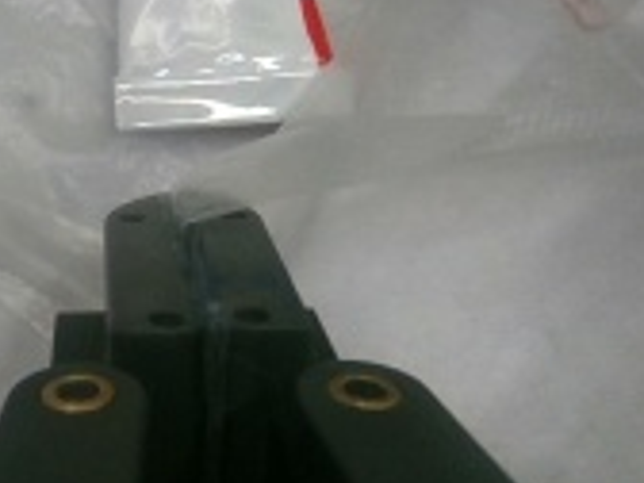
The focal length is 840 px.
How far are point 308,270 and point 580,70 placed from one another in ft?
0.196

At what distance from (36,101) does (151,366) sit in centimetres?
6.4

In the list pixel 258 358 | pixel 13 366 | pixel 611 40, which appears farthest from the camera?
pixel 611 40

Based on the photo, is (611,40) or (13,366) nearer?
(13,366)

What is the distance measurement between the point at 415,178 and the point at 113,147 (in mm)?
44

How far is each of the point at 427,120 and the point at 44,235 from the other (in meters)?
0.060

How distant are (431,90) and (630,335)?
46 millimetres

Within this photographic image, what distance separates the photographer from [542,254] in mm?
125

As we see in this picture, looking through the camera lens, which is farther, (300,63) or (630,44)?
(630,44)

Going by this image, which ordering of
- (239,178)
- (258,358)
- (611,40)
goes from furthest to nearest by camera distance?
(611,40)
(239,178)
(258,358)

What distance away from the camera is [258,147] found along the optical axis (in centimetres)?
12.3

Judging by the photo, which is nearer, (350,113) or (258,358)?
(258,358)

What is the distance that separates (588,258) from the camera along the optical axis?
0.417 ft

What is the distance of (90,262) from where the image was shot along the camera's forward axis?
4.24 inches

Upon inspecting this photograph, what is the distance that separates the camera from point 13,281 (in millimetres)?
103

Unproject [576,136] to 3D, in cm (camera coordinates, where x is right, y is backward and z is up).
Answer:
(3.7, -13.8, 1.5)

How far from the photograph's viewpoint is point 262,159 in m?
0.123

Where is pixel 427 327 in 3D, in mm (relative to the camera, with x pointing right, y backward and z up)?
(13, -115, -12)

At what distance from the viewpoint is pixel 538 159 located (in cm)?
13.4

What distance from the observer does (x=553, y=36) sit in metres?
0.149

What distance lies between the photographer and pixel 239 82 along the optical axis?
125 mm

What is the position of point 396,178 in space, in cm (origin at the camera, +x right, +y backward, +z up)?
(1.0, -12.6, 0.9)

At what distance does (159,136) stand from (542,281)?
5.7 centimetres
